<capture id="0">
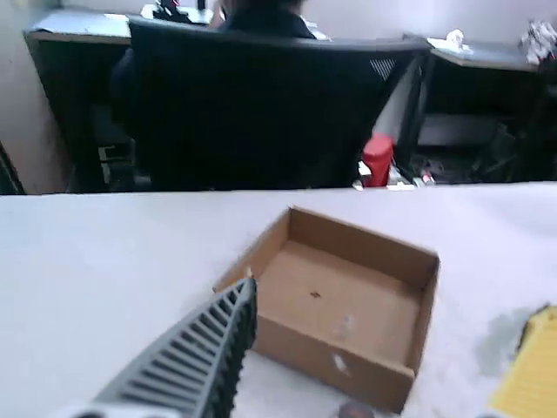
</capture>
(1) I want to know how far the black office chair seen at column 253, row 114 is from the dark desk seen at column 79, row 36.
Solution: About 86 cm
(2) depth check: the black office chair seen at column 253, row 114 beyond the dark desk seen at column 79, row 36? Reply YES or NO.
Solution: NO
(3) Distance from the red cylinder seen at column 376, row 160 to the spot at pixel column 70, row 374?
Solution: About 137 cm
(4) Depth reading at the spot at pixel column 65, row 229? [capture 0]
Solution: About 42 cm
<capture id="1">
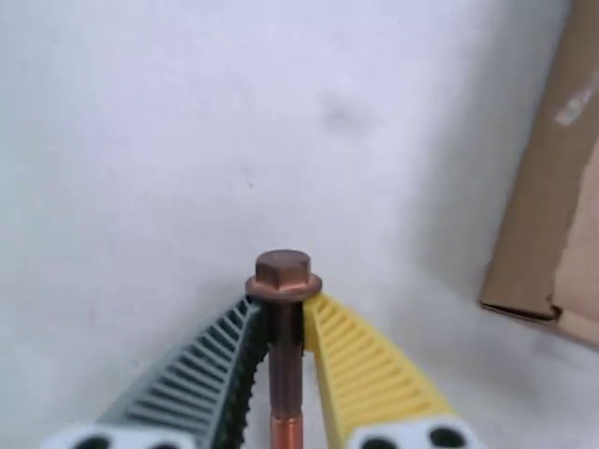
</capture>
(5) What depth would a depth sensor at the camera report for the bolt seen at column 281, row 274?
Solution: About 11 cm
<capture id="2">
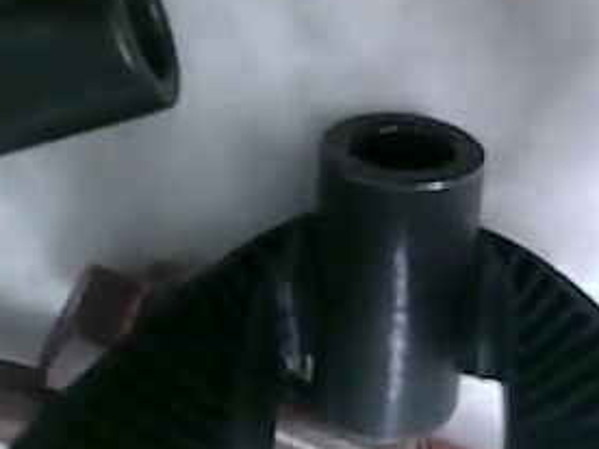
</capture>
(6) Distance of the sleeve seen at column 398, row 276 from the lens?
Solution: About 11 cm
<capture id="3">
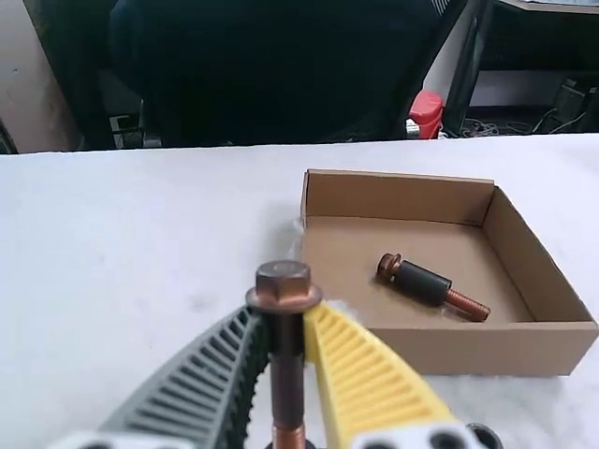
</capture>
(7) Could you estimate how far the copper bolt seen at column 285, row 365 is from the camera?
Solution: About 12 cm
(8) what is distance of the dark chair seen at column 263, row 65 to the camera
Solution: About 55 cm
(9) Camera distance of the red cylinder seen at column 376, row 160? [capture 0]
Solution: About 151 cm
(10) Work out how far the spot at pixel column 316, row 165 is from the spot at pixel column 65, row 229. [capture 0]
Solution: About 45 cm
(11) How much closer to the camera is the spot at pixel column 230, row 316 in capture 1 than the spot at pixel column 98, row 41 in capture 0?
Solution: 108 cm
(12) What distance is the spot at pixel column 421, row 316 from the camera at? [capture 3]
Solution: About 26 cm
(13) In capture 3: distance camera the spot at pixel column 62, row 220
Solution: About 34 cm
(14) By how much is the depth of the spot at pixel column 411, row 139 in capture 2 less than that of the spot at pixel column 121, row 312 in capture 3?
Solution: 16 cm
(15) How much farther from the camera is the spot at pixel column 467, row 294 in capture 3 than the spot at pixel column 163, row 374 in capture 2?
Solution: 18 cm
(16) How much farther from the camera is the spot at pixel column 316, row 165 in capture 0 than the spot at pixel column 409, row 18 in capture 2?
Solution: 64 cm
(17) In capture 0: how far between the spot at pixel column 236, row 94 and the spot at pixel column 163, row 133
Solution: About 14 cm
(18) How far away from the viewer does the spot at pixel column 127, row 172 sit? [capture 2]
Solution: About 12 cm
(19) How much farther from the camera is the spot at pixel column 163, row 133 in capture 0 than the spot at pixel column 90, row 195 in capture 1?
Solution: 50 cm
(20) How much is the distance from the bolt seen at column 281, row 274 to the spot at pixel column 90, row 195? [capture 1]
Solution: About 7 cm
